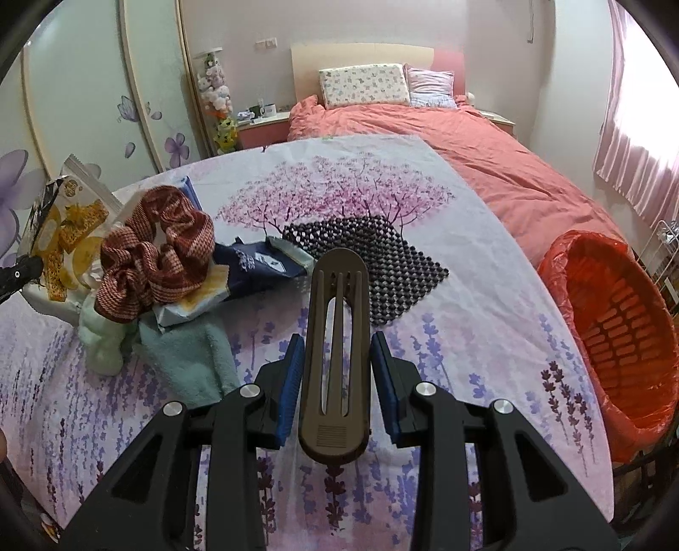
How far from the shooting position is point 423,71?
5.145ft

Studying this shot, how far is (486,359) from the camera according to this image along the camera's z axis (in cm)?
13.9

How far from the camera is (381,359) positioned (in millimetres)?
90

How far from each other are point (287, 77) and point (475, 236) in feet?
7.211

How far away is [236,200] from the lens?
281 mm

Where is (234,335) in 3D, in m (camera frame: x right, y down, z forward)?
(-0.071, 0.039, 0.161)

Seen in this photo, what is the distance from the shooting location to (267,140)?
171.8 cm

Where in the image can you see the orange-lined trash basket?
(615, 321)

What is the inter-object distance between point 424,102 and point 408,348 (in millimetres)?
2111

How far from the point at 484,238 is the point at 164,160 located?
182.6 centimetres

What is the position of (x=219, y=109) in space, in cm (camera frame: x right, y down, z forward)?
(-95.7, -132.2, 158.6)

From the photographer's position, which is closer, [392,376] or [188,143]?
[392,376]

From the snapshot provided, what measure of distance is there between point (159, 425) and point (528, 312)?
21.8 cm

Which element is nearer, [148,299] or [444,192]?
[148,299]

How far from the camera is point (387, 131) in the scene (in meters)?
1.209

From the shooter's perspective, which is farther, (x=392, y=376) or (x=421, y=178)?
(x=421, y=178)

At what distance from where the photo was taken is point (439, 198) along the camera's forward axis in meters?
0.259

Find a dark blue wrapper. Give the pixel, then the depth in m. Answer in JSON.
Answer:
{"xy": [254, 267], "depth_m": 0.151}

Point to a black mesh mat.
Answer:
(381,250)

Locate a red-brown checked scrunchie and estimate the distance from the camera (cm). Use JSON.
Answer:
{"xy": [152, 250], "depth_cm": 12.7}

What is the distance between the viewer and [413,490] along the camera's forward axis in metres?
0.095
